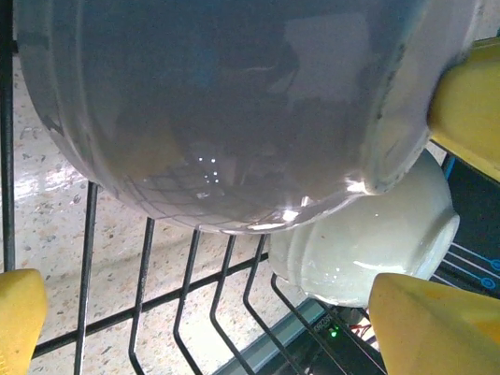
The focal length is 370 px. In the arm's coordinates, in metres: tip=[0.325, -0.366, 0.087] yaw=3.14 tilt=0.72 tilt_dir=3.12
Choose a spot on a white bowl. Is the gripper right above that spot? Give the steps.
White bowl: pixel (369, 243)
Spot straight below the gripper: (84, 179)
Error right in the picture ≈ 0.108 m
Error up in the picture ≈ -0.049 m
Picture right, in the arm's axes = (cos(yaw), sin(yaw)) = (cos(3.14), sin(3.14)) = (-1.000, 0.002)
Picture up, in the arm's axes = (-sin(yaw), cos(yaw)) = (-0.002, -1.000)
Move = error right * picture right + error up * picture up = 0.108 * (-1.000, 0.002) + (-0.049) * (-0.002, -1.000) = (-0.108, 0.049) m
Target = tip + move = (0.325, -0.366) + (-0.108, 0.049) = (0.217, -0.317) m
Distance to move = sqrt((-0.108)^2 + 0.049^2) = 0.119 m
Lined up (within 0.02 m)? 0.119 >= 0.02, so no
